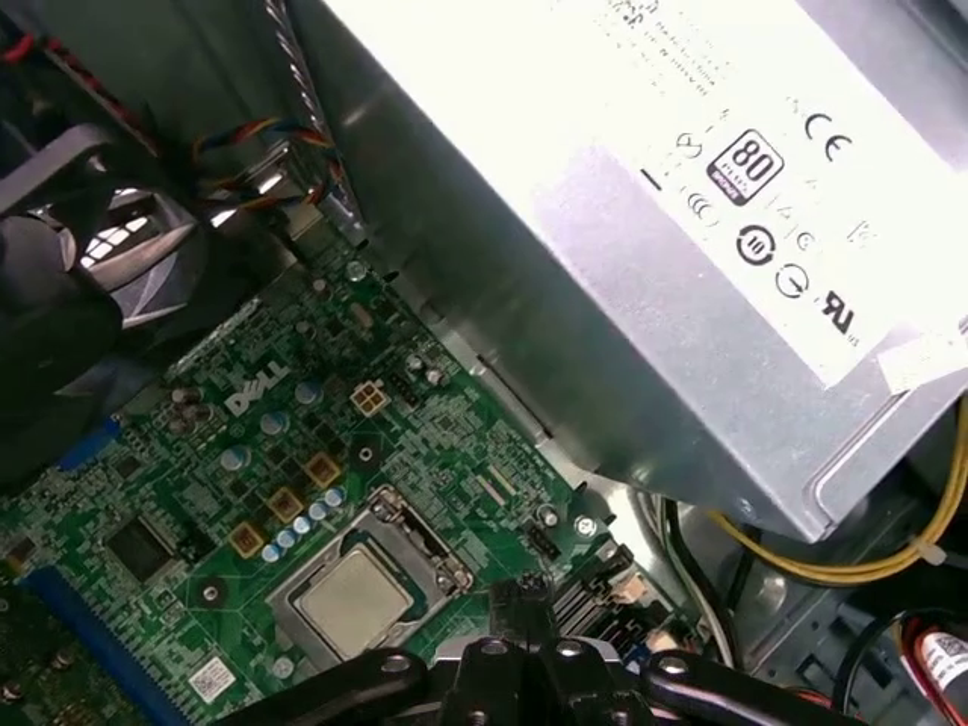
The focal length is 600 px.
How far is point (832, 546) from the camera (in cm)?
25.1
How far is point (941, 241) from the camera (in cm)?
9.9
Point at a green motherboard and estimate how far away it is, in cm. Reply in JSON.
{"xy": [318, 498], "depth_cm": 22.4}
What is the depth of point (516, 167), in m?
0.10
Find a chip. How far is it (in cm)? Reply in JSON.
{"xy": [136, 545], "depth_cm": 21.6}
